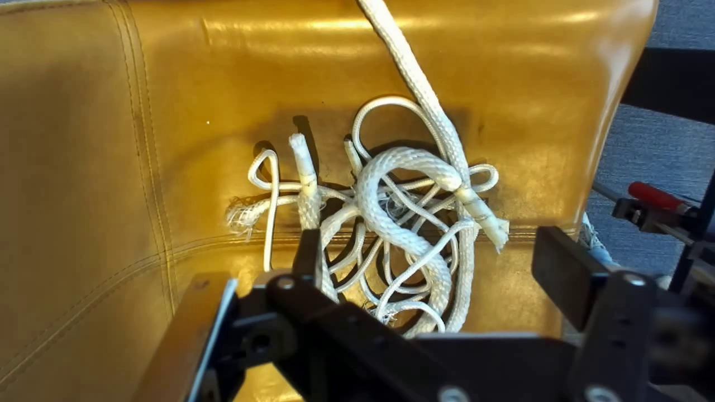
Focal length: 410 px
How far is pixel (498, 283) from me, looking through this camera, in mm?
I'd estimate 422 millimeters.

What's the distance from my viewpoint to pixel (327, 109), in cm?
Maybe 33.8 centimeters.

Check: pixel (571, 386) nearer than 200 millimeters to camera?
yes

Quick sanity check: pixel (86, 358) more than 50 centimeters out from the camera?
no

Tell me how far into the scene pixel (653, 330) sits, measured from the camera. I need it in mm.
Roughly 94 millimeters from the viewpoint.

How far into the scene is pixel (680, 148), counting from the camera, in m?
Pixel (680, 148) sits about 1.172 meters away.

